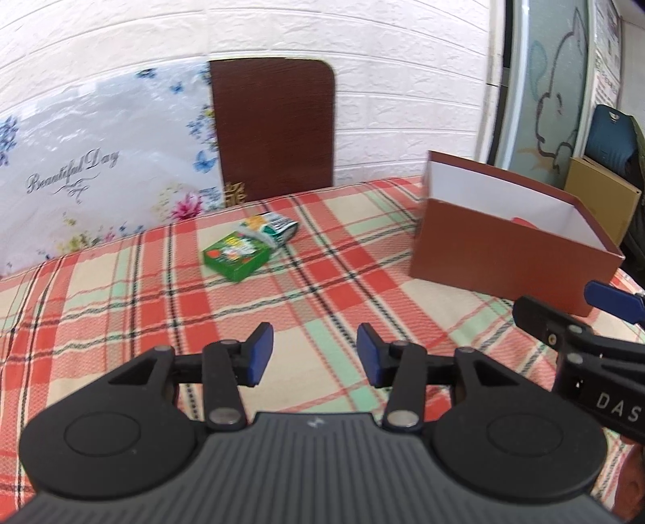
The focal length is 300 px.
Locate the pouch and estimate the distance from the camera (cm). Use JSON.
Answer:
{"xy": [272, 228], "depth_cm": 34.9}

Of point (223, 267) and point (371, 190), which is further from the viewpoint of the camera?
point (371, 190)

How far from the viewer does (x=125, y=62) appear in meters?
0.287

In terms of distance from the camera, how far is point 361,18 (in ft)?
1.280

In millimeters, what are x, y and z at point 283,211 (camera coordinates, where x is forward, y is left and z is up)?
(432, 44, 69)

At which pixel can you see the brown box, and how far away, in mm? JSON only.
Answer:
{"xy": [512, 258], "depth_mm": 266}

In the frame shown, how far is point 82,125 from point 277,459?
1.474ft

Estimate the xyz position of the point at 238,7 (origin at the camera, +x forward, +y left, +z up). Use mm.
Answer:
(311, 108, 367)

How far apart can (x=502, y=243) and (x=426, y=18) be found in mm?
500

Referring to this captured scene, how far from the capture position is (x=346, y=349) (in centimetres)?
25.3

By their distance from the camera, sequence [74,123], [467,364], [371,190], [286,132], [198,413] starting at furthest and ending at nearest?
[371,190] > [286,132] > [74,123] > [198,413] > [467,364]

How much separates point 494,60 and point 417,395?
2.716ft

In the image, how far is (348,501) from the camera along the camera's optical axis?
38mm

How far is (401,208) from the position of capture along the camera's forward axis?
0.449 meters

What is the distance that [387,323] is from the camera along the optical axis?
0.277 m

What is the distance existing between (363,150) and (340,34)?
0.228 metres

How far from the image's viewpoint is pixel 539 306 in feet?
0.376

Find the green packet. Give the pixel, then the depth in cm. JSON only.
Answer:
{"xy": [236, 257], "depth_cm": 32.0}

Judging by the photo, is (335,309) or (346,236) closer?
(335,309)

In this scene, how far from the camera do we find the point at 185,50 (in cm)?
31.9
